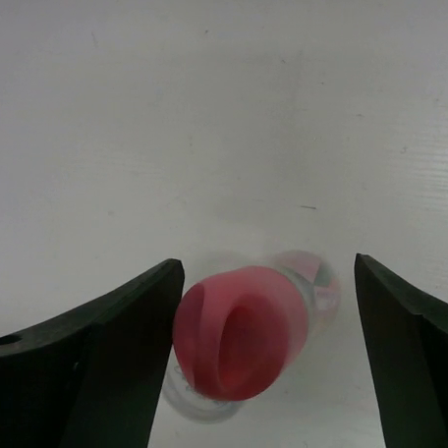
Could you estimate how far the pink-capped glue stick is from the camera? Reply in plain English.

About 12.6 cm from the camera.

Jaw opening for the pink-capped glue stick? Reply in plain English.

Something like 4.3 cm.

